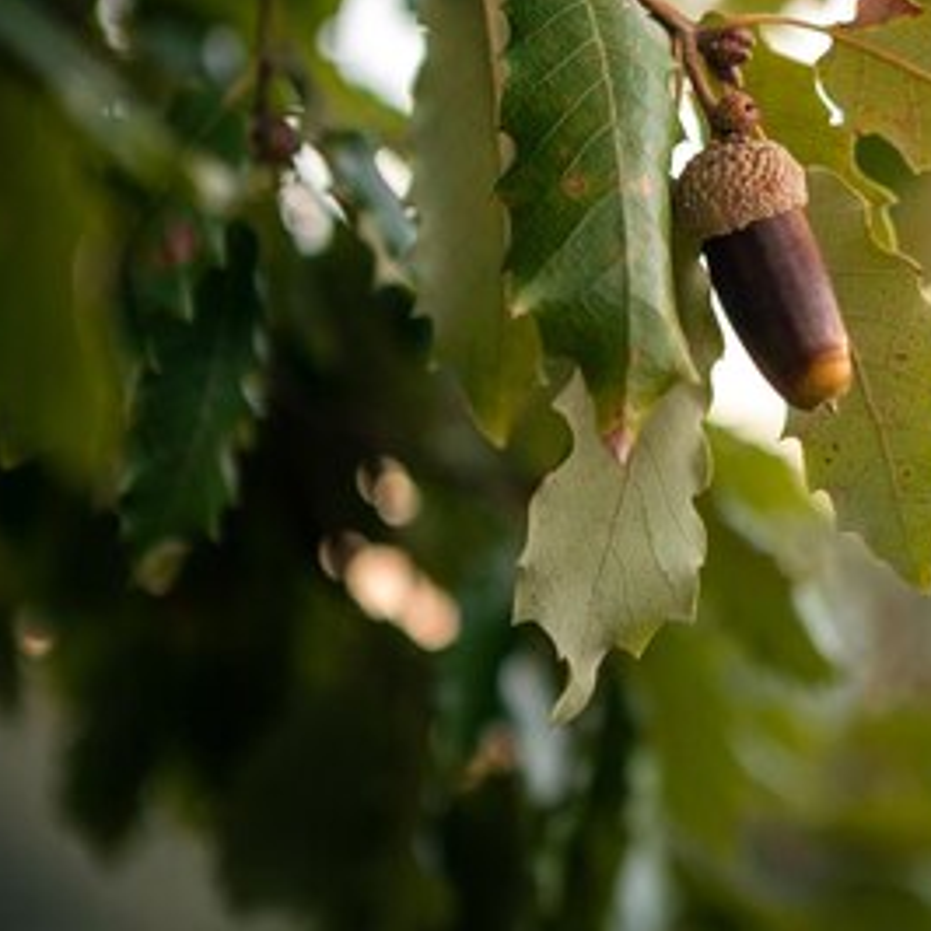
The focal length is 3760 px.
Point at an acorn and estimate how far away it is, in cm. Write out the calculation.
Location: (764, 257)
Edges: (715, 106), (817, 404)
Apparent size = √((817 - 715)² + (404 - 106)²) = 315 px
True size ≈ 3.3 cm
Distance = focal length · true size / apparent size = 3760 · 3.3 / 315 = 39.4 cm
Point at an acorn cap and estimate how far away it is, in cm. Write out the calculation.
Location: (736, 187)
Edges: (673, 208), (803, 169)
Apparent size = √((803 - 673)² + (208 - 169)²) = 136 px
True size ≈ 1.4 cm
Distance = focal length · true size / apparent size = 3760 · 1.4 / 136 = 38.7 cm
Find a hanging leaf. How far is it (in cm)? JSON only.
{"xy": [593, 180], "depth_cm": 38.6}
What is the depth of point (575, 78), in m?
0.391
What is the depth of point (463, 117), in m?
0.435
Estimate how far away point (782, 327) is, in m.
0.393
